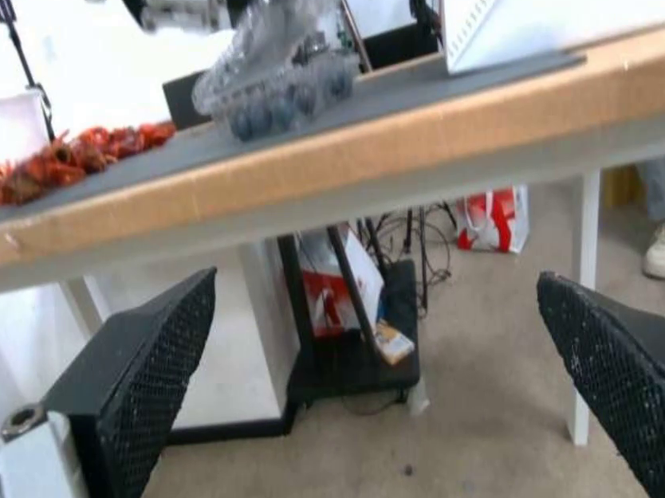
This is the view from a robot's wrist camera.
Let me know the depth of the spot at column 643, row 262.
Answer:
I'd say 1.367 m.
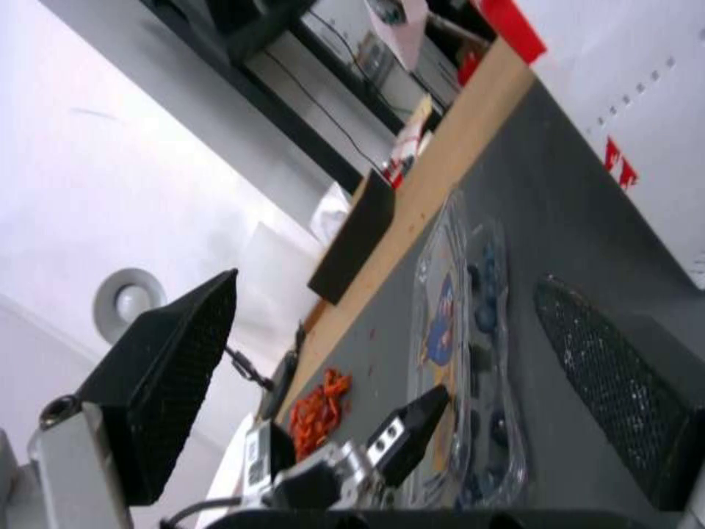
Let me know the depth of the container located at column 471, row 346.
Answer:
I'd say 0.314 m.
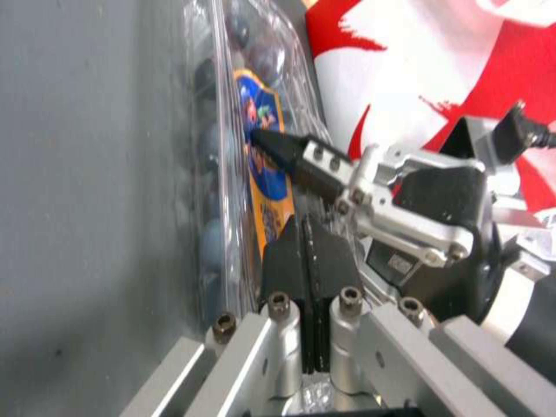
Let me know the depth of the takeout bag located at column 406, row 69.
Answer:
I'd say 0.272 m.
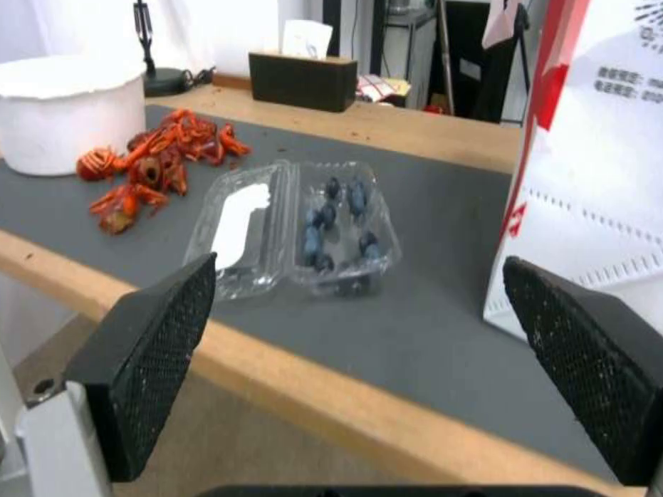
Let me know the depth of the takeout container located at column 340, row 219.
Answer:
I'd say 0.425 m.
